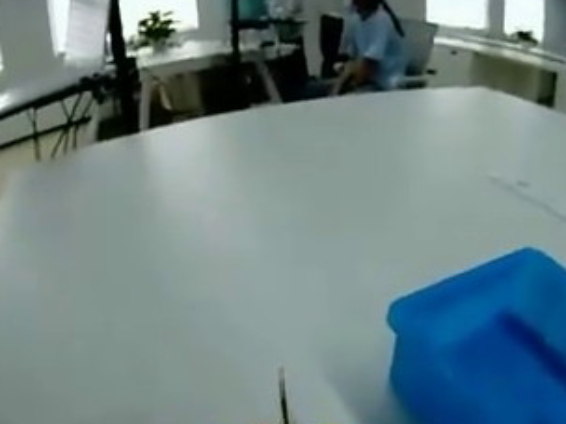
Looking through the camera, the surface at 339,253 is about 0.313 m away.
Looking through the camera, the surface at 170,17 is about 2.895 m away.
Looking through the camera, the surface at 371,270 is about 0.292 m away.
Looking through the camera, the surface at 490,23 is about 4.749 m away.
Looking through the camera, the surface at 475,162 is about 0.482 m away.
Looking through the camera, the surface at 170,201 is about 0.409 m away.
